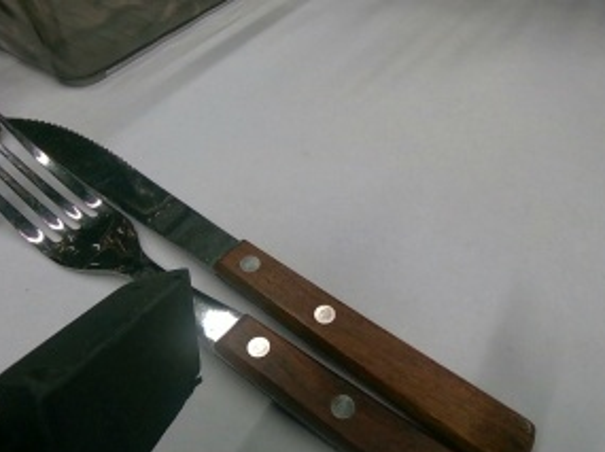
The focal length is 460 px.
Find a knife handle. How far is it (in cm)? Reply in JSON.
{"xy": [461, 414], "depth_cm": 11.2}
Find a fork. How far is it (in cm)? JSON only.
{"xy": [81, 232], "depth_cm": 14.2}
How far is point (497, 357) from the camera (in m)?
0.13
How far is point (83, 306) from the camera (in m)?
0.13
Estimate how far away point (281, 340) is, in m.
0.12
